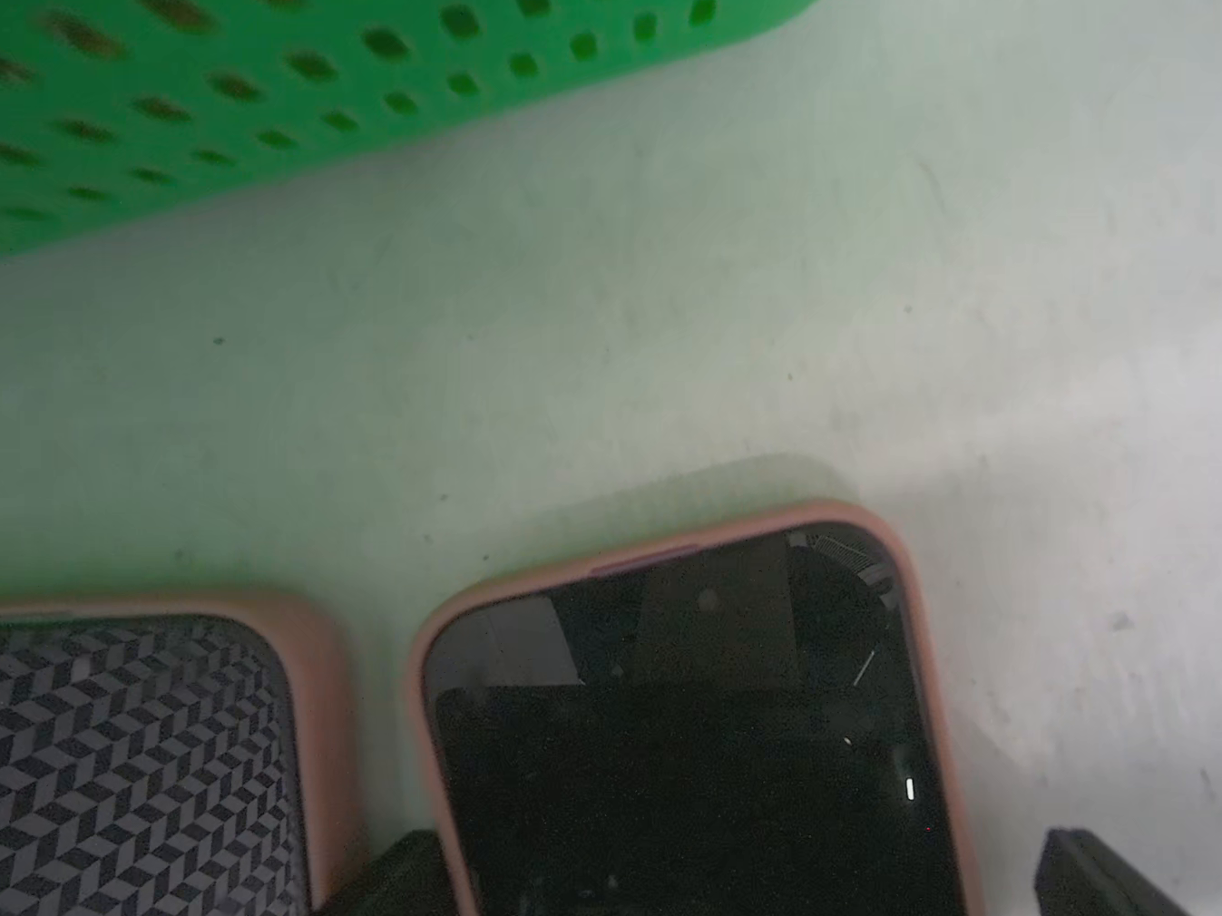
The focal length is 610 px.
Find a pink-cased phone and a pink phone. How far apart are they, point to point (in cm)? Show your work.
Pink-cased phone: pixel (811, 512), depth: about 8.8 cm
Pink phone: pixel (678, 705), depth: about 8.9 cm
Offset across the image: about 3.3 cm
Depth offset = 8.9 - 8.8 = 0.1 cm
Straight-line distance = sqrt(offset across the image^2 + depth offset^2) = sqrt(3.3^2 + 0.1^2) = 3.3 cm
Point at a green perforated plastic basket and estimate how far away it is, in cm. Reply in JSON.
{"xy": [49, 78], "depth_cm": 5.8}
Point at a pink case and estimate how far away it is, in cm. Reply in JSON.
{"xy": [285, 618], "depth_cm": 8.7}
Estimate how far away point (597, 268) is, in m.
0.093
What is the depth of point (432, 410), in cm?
9.3
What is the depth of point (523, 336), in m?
0.093
